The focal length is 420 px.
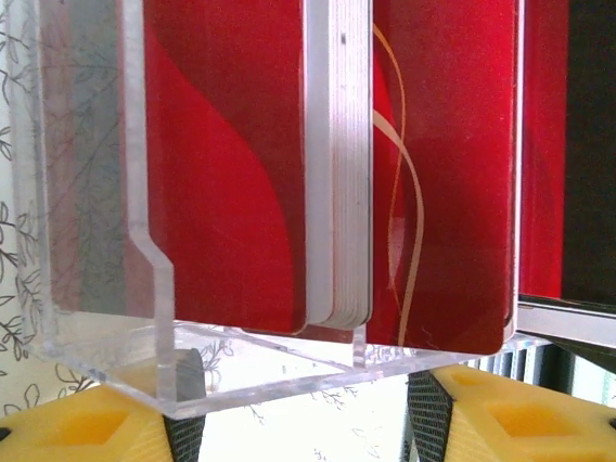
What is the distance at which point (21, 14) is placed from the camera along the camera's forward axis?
0.283 feet

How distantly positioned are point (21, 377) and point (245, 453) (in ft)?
0.210

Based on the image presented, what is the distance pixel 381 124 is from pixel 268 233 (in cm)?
2.5

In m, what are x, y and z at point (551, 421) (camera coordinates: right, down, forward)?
(0.038, 0.030, 0.067)

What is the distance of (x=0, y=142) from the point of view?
0.282ft

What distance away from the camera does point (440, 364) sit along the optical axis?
3.18 inches

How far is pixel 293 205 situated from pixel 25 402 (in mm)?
77

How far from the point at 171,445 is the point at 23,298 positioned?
0.048 m

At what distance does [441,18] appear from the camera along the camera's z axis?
64 millimetres

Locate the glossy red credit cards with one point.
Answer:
(231, 148)

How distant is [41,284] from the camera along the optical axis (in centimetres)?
9.3

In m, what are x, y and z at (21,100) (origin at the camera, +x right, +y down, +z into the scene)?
(-0.061, -0.028, 0.088)

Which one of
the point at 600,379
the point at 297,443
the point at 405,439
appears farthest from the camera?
the point at 600,379

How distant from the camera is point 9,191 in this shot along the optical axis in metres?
0.087

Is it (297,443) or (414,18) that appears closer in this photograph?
(414,18)

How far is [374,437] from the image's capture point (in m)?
0.152

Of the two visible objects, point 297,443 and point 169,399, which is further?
point 297,443

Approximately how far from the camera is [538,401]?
2.75 inches
